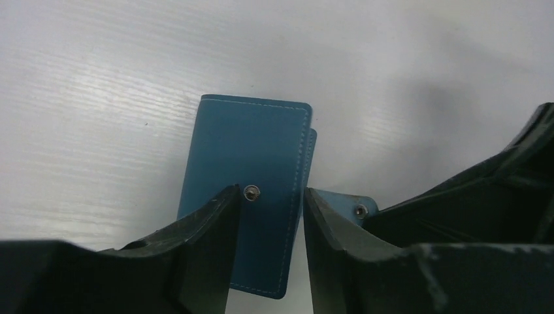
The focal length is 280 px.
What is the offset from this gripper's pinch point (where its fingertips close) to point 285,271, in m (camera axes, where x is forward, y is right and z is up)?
(0.003, 0.007, -0.043)

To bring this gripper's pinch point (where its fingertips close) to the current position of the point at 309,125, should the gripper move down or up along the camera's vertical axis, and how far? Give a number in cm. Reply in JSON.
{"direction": "up", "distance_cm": 3.5}

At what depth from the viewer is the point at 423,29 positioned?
23.8cm

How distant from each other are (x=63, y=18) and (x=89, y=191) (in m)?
0.10

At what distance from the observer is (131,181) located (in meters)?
0.17

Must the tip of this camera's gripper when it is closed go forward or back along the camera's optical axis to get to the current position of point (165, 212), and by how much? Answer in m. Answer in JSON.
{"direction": "forward", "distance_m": 0.026}

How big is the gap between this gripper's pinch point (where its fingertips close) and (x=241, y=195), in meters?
0.02

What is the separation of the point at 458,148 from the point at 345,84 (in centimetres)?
12.9

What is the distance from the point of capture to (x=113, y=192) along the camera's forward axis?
166 mm

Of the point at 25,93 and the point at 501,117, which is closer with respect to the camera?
the point at 25,93

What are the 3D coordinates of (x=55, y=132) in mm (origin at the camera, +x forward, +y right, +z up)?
(155, -125, 15)

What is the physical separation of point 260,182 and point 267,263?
0.04 m

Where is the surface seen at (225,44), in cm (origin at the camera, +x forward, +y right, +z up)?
(18.4, -3.6, 7.5)

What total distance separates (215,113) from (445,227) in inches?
5.54

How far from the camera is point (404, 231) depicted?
0.541ft

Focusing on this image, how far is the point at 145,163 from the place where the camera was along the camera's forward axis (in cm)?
17.1

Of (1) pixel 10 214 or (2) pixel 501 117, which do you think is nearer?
(1) pixel 10 214

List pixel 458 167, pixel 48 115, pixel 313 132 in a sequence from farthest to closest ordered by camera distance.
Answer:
1. pixel 458 167
2. pixel 313 132
3. pixel 48 115

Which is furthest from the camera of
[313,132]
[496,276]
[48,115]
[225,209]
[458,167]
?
[458,167]

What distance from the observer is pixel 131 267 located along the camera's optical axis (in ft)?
0.15

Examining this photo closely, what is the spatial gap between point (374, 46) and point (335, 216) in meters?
0.17

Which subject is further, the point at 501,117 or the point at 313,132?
the point at 501,117

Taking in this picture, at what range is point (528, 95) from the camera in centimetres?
28.5

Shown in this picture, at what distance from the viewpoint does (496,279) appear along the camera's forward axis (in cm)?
3.1

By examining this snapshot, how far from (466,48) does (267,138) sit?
22.2 centimetres

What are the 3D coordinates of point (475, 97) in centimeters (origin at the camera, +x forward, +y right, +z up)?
(26.1, 18.1, 5.8)

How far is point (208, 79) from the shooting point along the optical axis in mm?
182
